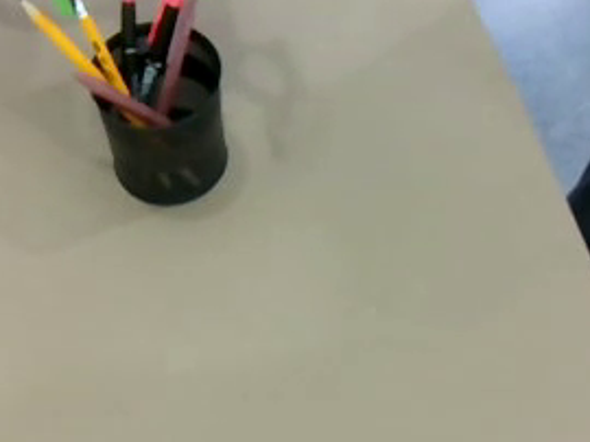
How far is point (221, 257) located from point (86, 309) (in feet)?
0.320

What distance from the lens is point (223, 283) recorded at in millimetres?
524

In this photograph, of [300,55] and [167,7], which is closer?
[167,7]

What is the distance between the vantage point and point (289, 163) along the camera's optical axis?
56.8 cm

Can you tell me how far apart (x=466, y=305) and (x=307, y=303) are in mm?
107

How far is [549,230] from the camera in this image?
55.2 centimetres

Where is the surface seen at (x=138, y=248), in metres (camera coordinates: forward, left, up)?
(0.533, 0.106, -0.018)

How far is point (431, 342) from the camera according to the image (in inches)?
20.11

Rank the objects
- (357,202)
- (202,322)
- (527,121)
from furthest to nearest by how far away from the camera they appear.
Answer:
(527,121) > (357,202) > (202,322)

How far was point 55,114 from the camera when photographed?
22.87 inches

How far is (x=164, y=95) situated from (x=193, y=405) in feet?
0.635

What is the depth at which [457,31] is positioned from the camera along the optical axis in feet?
2.074

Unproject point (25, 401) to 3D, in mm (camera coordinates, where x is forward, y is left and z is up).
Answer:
(481, 174, -114)

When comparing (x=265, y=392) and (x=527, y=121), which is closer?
(x=265, y=392)

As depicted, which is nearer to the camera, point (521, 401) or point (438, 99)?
point (521, 401)

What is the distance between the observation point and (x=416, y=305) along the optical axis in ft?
1.716

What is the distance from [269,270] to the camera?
530 mm

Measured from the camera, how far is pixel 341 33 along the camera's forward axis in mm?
625

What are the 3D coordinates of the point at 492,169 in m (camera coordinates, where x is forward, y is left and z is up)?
(0.573, -0.145, 0.039)

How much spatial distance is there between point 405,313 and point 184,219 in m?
0.163

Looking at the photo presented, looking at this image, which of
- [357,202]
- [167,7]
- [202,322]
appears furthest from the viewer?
[357,202]

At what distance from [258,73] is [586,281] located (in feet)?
0.944

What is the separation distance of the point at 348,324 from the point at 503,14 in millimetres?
1587
